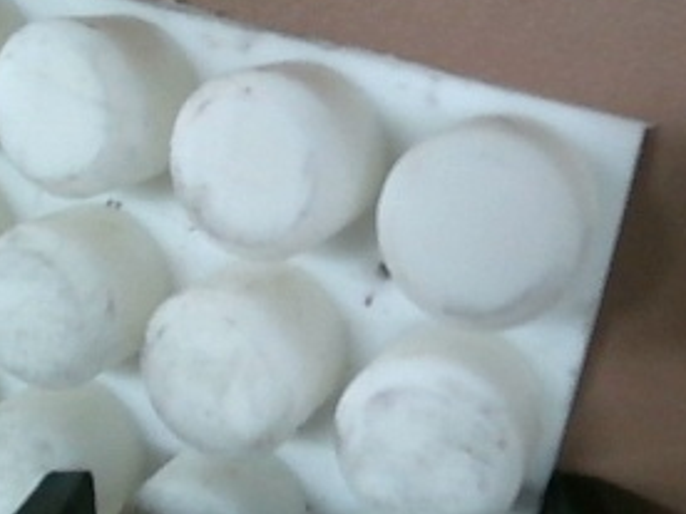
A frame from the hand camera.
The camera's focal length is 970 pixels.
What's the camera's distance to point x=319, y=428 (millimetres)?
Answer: Depth: 156 millimetres.
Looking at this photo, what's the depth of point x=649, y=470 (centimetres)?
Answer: I'd say 14.4 centimetres.
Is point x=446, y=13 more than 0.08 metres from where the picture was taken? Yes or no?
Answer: Yes.
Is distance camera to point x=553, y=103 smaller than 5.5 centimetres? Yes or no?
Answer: No.
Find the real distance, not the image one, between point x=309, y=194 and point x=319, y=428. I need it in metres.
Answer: Just about 0.043 metres.
